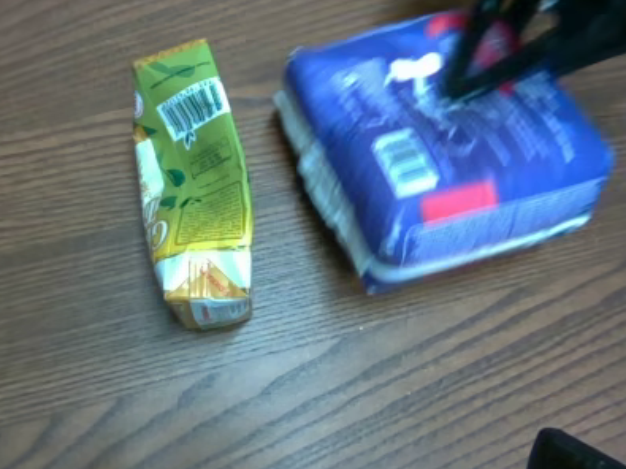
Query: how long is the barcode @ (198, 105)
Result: 3.1 centimetres.
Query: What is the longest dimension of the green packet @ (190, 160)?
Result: 13.5 centimetres.
